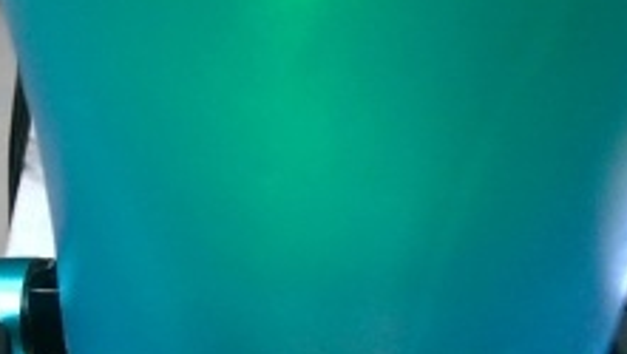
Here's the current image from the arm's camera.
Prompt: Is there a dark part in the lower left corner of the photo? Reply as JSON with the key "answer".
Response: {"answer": "yes"}

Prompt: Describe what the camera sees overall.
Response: A smooth, blurry surface fills nearly the whole view, shading from green in the middle to blue toward the lower sides. At the left edge there are bits of white and black, along with a shiny teal and black part in the lower corner. Little else can be made out.

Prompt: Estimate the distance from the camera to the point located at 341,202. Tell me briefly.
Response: It's about 4.8 cm away.

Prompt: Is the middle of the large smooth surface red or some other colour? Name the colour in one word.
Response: Green

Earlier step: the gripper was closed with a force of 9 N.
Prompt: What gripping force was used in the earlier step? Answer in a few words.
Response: 9 N

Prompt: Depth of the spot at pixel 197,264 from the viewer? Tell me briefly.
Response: That's 5.1 cm.

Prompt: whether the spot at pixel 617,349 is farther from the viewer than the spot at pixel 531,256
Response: Yes.

